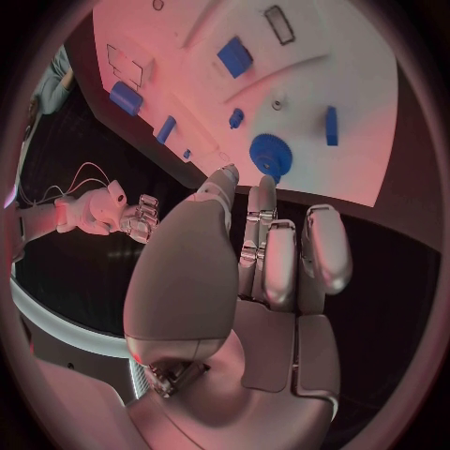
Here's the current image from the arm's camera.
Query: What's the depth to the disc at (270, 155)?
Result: 15.6 cm.
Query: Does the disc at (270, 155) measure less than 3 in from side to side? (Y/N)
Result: Y.
